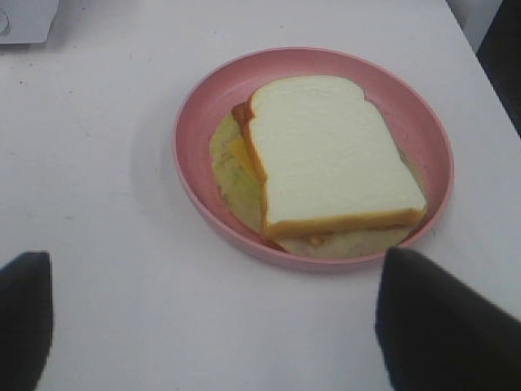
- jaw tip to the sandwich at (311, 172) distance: 0.264 metres
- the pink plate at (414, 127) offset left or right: Right by 0.167 metres
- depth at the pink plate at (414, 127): 0.451 metres
